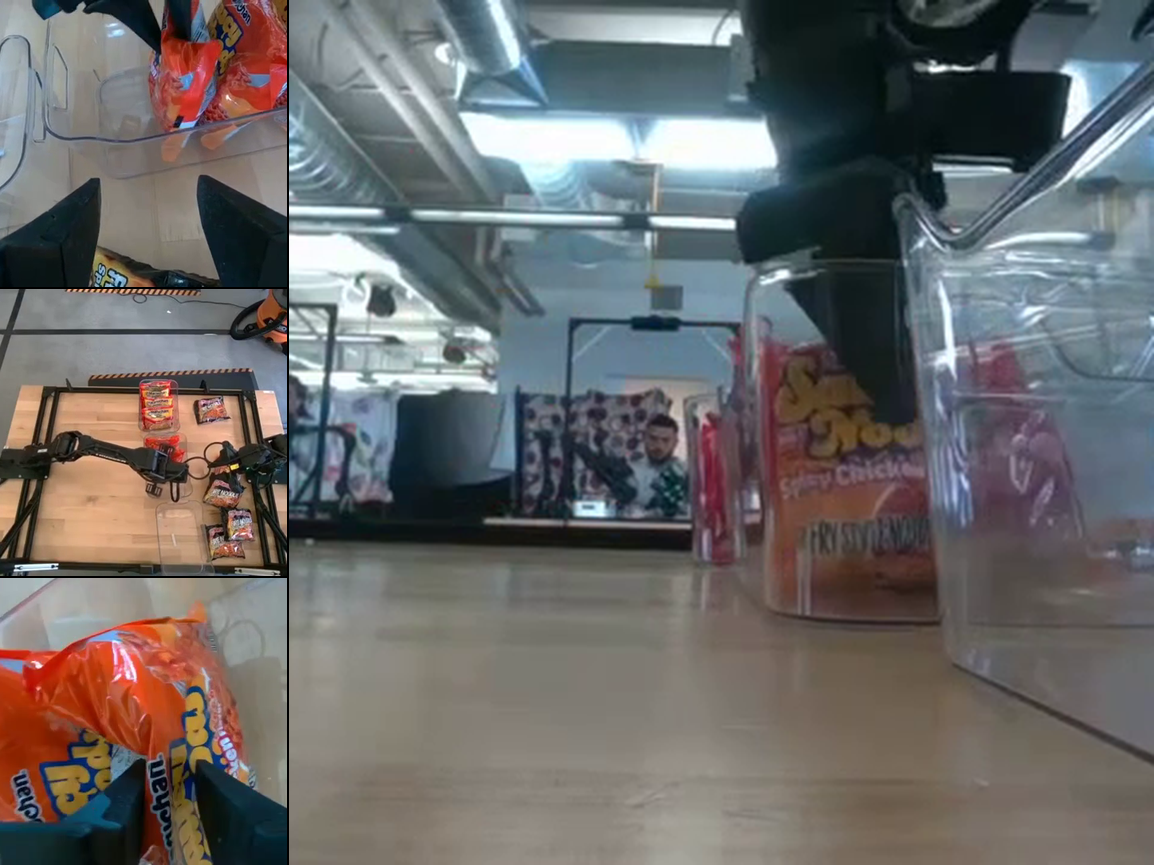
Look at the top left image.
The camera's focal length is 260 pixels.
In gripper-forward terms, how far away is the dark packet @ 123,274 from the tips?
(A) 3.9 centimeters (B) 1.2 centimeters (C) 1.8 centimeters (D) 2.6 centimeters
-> A
